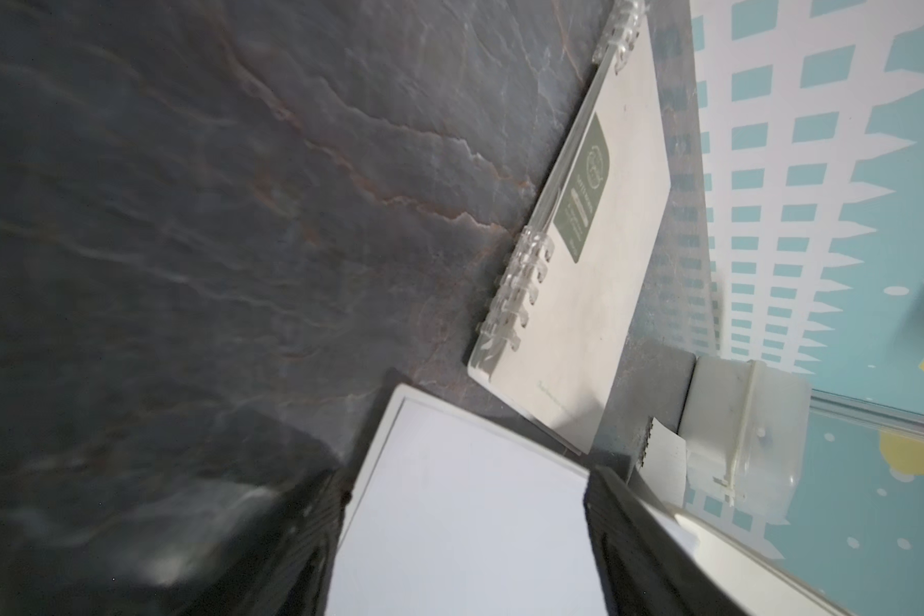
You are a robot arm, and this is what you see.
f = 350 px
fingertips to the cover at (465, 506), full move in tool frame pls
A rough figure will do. Right: 3 mm, then down: 44 mm, then forward: 26 mm
